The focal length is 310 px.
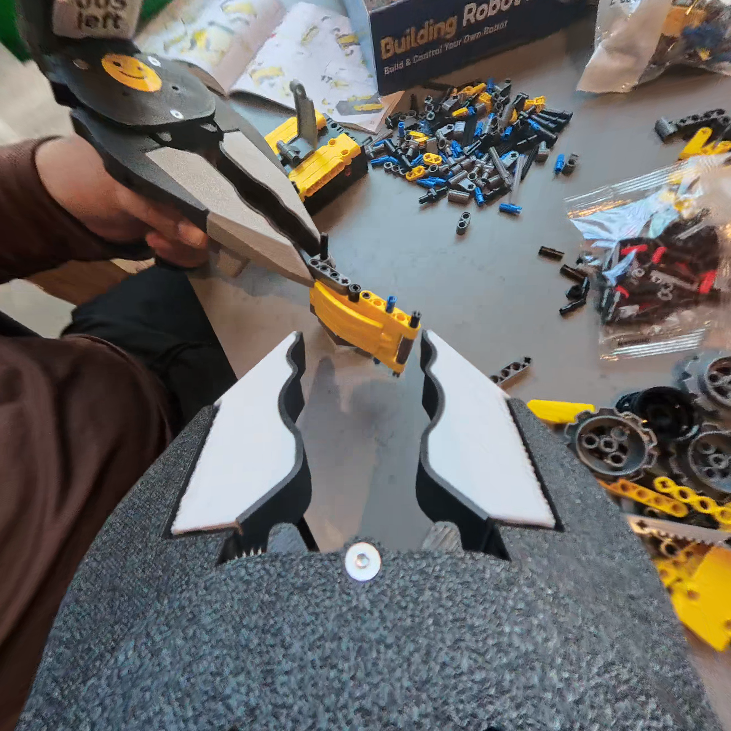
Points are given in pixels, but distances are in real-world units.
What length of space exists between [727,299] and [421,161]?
225mm

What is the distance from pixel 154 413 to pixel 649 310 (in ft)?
1.374

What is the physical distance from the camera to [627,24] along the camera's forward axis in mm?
216

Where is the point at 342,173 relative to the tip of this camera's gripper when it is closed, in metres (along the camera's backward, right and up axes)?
(-0.099, -0.018, 0.143)

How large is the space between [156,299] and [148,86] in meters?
0.305

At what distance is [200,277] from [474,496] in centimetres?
28.6

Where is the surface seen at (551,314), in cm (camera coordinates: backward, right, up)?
(-20.8, 12.7, 3.5)

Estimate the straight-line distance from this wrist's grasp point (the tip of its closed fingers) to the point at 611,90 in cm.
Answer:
29.6

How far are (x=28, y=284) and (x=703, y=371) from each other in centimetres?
199.5

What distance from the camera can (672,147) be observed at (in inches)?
8.87

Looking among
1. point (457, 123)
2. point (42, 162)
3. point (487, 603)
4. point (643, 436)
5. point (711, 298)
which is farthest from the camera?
point (457, 123)

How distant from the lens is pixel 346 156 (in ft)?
0.772

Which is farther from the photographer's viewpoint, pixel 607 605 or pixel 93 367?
pixel 93 367

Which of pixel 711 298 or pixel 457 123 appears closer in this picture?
pixel 711 298

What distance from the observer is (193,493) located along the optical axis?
0.218 ft

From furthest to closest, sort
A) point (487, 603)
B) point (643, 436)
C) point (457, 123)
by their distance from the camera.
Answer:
point (457, 123) → point (643, 436) → point (487, 603)

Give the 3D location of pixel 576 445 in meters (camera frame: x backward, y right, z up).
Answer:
(-0.168, 0.116, -0.044)

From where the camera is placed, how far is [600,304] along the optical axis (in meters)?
0.205

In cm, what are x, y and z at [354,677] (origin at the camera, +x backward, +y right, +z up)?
(-4.0, -0.1, -4.1)

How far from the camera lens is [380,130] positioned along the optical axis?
280mm

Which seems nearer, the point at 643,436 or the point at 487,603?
the point at 487,603

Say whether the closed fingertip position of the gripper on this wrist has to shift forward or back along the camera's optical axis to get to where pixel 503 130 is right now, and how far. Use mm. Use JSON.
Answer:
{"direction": "forward", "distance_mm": 94}

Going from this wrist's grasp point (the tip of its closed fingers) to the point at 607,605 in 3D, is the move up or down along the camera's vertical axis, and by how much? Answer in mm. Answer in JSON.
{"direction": "down", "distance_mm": 53}

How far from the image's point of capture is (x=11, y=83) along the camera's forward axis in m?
1.797

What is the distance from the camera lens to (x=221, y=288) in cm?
26.3

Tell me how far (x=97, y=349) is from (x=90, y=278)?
69.4cm

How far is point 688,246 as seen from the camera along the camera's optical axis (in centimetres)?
19.3
